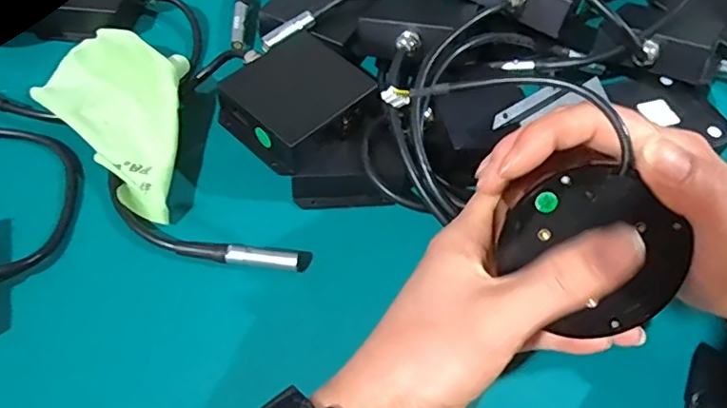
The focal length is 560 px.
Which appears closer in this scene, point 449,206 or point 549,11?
point 449,206

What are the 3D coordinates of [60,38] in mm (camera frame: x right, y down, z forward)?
(-218, -119, 400)

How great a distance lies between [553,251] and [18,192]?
0.988 feet

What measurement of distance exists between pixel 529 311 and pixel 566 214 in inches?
1.67

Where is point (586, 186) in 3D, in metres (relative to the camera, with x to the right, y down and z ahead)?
(0.086, -0.007, 0.215)

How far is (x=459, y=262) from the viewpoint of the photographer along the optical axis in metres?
0.231

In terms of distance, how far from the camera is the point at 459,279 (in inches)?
8.92

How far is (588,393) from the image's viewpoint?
281mm

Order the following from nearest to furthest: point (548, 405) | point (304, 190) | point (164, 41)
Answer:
point (548, 405), point (304, 190), point (164, 41)

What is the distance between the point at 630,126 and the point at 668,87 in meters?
0.182

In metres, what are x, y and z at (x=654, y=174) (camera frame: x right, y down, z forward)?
(0.101, -0.010, 0.194)

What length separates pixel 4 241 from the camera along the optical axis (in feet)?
1.014

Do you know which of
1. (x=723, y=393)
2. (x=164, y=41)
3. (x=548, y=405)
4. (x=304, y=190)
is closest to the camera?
(x=723, y=393)

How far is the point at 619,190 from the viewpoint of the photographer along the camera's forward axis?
21.4cm

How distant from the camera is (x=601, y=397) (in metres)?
0.280

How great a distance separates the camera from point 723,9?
41.5 cm

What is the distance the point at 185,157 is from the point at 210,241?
0.063 metres

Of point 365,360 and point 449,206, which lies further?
point 449,206

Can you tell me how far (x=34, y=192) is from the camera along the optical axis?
328 mm

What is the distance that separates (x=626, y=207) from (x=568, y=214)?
2.2 centimetres

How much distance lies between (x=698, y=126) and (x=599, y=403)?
0.193m

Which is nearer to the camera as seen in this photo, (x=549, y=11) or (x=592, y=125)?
(x=592, y=125)

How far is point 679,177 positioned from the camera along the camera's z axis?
0.192 m
